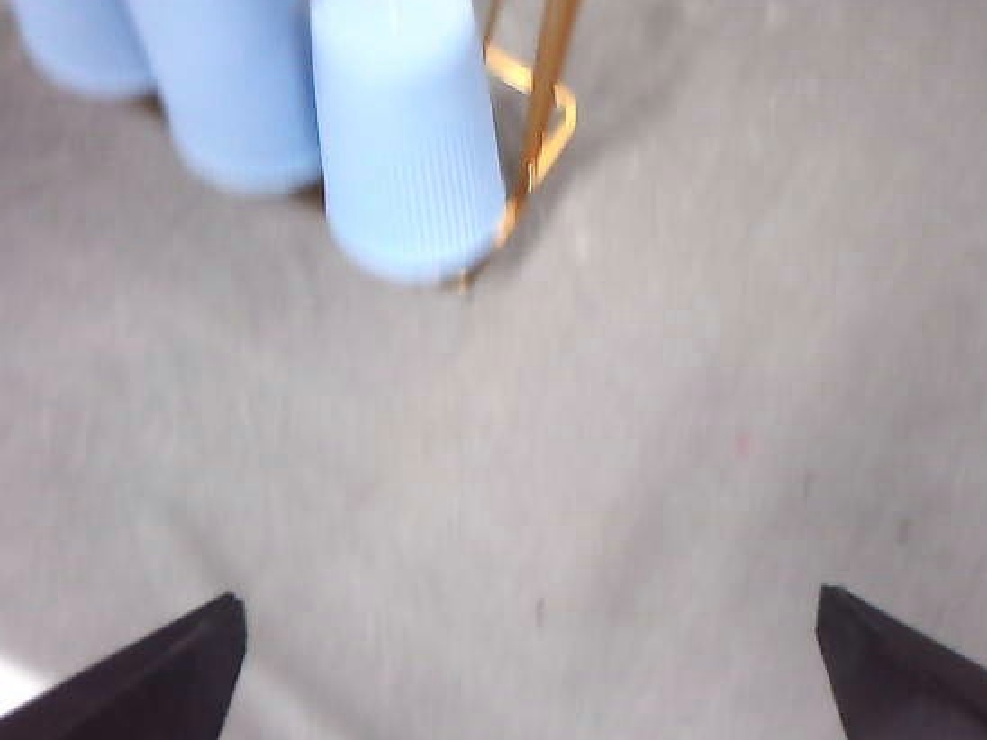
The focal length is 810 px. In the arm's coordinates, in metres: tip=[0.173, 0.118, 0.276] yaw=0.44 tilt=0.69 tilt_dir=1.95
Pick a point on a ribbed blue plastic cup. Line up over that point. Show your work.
Ribbed blue plastic cup: pixel (416, 195)
Spot straight below the gripper: (499, 662)
Gap right in the image ≈ -0.039 m
Gap up in the image ≈ 0.172 m
Image right, in the arm's axes = (cos(yaw), sin(yaw)) = (cos(0.44), sin(0.44)) = (0.905, 0.426)
Image up, in the arm's axes = (-sin(yaw), cos(yaw)) = (-0.426, 0.905)
Move = gap right × image right + gap up × image up = -0.039 × (0.905, 0.426) + 0.172 × (-0.426, 0.905) = (-0.109, 0.139) m
New position = tip + move = (0.173, 0.118) + (-0.109, 0.139) = (0.064, 0.257) m
Distance to move = √((-0.109)² + 0.139²) = 0.177 m
Lined up to begin with (within 0.02 m)? 0.177 ≥ 0.02, so no
